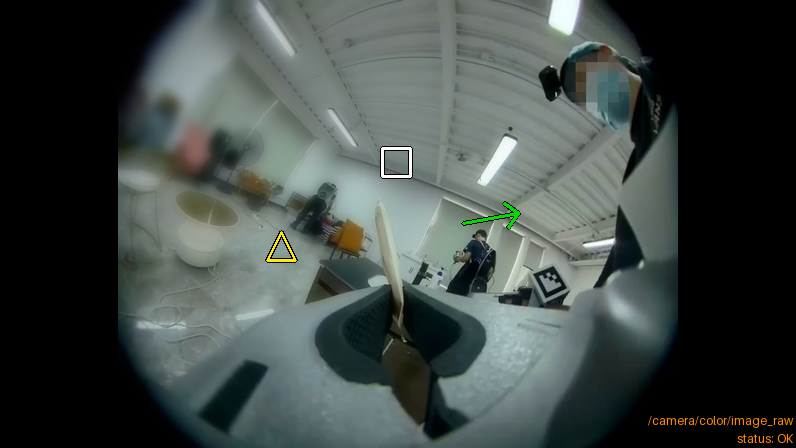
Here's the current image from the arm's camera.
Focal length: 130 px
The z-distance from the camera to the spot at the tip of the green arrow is 2.81 m.
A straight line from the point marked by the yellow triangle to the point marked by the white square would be 3.55 m long.
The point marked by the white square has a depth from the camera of 3.80 m.
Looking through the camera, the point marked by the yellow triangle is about 1.71 m away.
